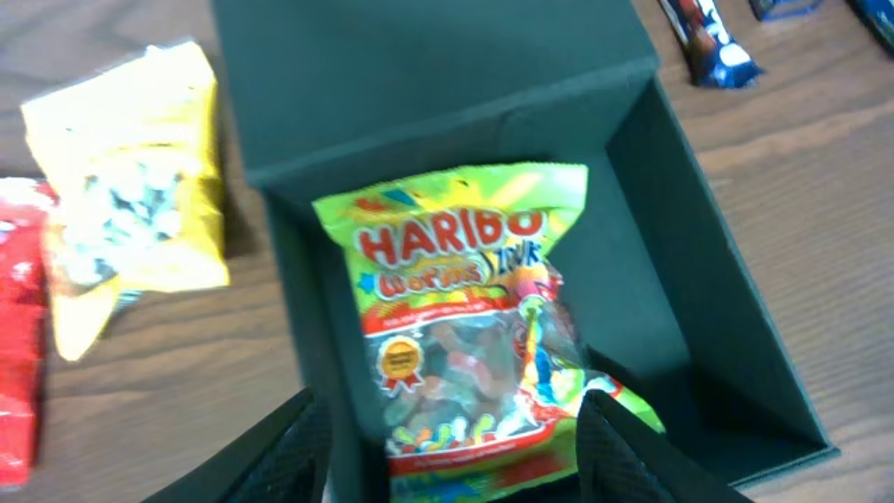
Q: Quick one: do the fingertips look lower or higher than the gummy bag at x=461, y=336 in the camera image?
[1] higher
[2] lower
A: [2]
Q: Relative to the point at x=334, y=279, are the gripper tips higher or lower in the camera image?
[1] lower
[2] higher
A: [1]
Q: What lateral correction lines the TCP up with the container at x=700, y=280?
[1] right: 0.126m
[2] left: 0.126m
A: [1]
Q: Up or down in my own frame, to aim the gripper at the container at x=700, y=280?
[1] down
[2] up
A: [1]
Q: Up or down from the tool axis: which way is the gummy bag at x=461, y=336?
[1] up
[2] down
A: [2]
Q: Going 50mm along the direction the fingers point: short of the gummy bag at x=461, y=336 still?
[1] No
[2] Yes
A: [2]
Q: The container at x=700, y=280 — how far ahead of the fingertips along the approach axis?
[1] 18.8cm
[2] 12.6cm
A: [2]
